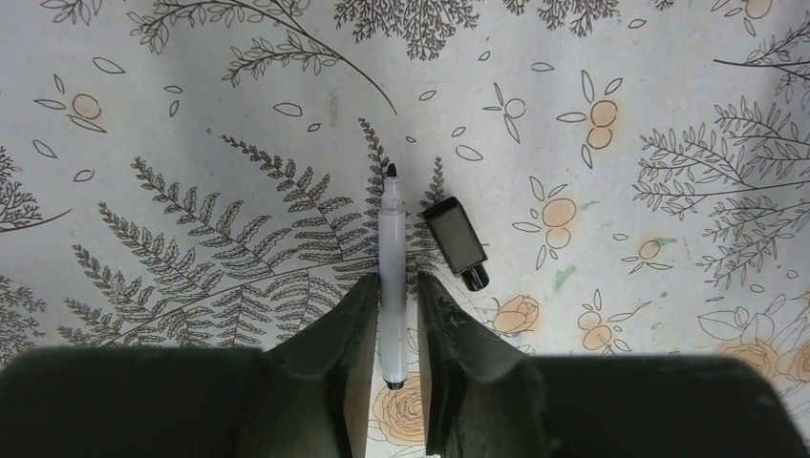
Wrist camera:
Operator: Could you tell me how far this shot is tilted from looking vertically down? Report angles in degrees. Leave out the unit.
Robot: 20
